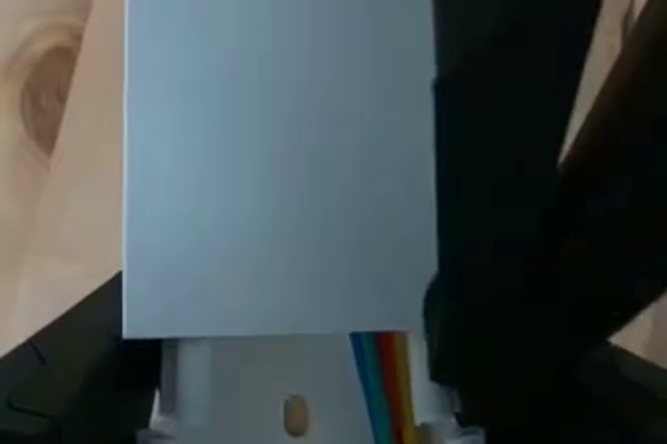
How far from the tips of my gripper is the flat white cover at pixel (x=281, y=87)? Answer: 4.3 centimetres.
